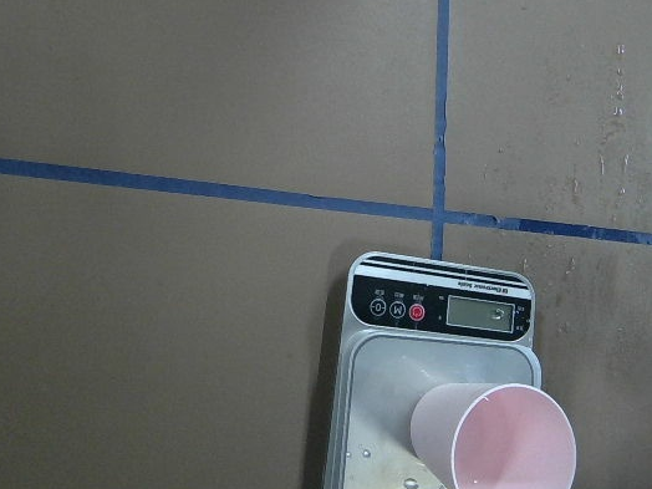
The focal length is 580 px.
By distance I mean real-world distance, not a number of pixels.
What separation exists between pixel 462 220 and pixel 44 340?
30.4cm

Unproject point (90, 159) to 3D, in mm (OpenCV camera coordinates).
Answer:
(-155, -56, 387)

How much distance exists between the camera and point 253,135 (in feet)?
1.359

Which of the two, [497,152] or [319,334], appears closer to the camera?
[319,334]

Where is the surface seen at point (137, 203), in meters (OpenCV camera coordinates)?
(-0.126, -0.028, 0.391)

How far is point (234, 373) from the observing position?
0.397 m

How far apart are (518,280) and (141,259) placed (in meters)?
0.272

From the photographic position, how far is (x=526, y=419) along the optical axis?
1.146 ft

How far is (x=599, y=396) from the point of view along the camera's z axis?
46.4 cm

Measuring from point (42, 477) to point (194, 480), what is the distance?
9.1 centimetres

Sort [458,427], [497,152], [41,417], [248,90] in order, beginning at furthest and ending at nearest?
1. [497,152]
2. [248,90]
3. [41,417]
4. [458,427]

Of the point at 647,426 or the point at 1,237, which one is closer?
the point at 1,237

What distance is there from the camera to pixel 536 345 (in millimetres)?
455

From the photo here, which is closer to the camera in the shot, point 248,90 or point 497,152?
point 248,90

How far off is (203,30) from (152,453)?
0.290 meters

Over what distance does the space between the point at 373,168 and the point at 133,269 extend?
7.27 inches

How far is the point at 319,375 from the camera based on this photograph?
0.411 metres

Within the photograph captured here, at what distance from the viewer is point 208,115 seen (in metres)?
0.408

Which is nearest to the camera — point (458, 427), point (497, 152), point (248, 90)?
point (458, 427)

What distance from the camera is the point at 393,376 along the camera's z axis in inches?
15.43

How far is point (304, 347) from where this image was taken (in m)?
0.410

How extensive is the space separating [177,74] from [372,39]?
150mm

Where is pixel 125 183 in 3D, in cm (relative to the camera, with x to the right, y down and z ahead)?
(-13.4, -4.1, 39.1)
